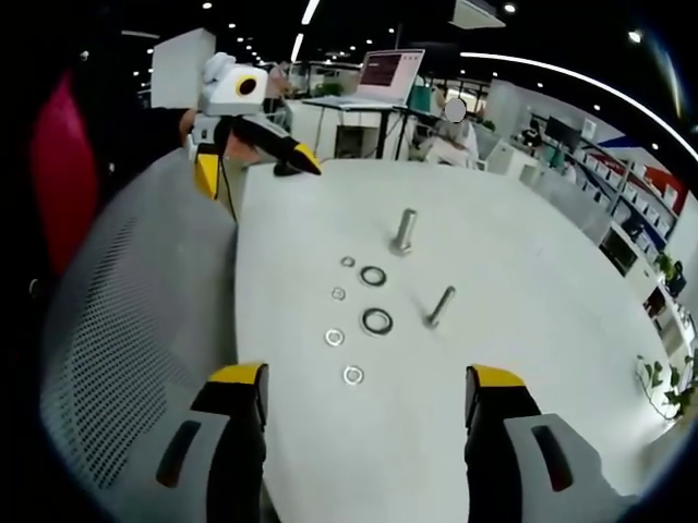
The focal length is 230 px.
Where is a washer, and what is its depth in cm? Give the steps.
Location: (376, 315)
Opposite edges: (361, 321), (392, 321)
Size in the image = 392 - 361 = 31 px
True size: about 3.3 cm
Distance from the camera = focal length * true size / size in the image = 230 * 3.3 / 31 = 24.5 cm
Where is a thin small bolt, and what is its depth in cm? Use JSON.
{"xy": [400, 245], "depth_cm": 31.5}
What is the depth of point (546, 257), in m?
0.397
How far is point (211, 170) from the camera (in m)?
0.160
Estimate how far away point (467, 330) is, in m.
0.242
